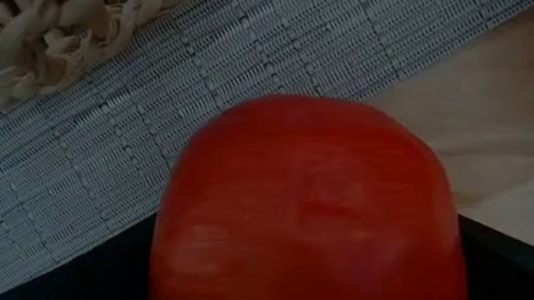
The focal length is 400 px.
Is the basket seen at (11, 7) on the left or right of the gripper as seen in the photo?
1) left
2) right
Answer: 1)
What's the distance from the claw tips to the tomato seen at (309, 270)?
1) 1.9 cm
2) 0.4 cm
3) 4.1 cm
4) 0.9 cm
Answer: 3)
